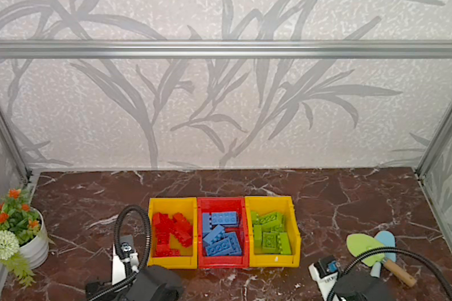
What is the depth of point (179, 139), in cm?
119.2
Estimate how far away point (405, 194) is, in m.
1.180
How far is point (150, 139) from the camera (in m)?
1.192
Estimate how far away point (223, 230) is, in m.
1.058
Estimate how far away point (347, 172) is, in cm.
123.8
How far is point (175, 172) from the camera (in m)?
1.246
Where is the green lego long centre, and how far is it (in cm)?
(265, 240), 104.4 cm
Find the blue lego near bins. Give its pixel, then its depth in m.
(217, 218), 1.078 m
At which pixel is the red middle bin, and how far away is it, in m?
(207, 205), 1.112 m
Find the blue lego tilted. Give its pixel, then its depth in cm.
(219, 242), 103.6 cm
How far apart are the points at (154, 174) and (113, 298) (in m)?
0.650
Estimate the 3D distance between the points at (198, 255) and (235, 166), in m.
0.380
